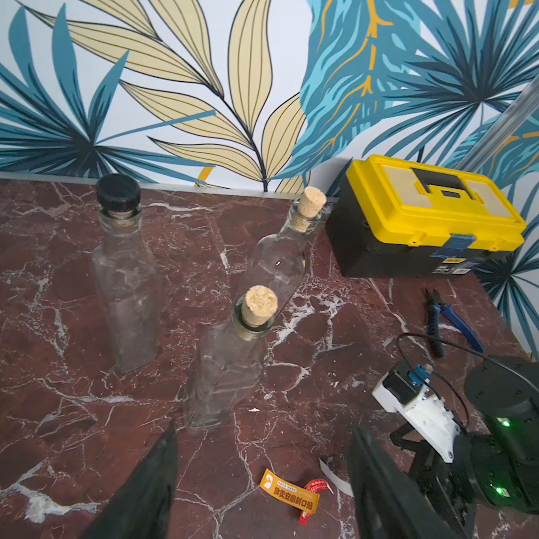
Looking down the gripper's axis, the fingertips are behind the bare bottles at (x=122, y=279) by 165mm.
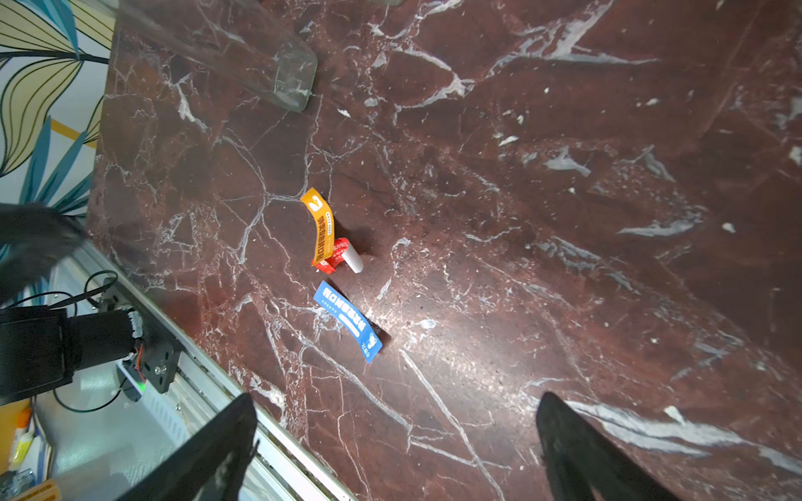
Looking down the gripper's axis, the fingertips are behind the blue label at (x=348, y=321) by 138mm.
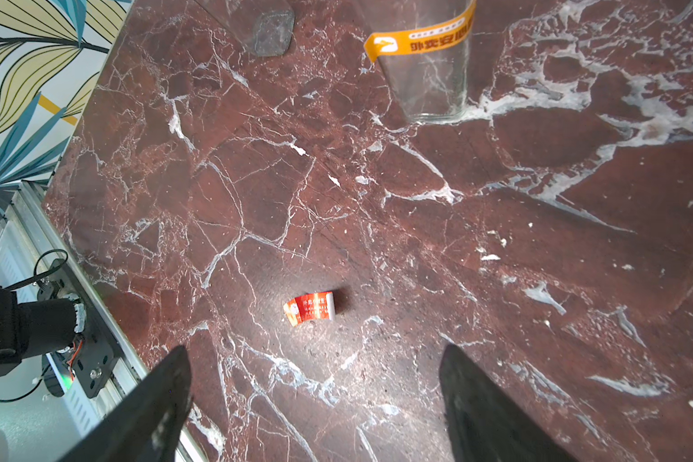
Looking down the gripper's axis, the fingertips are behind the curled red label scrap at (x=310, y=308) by 148mm.
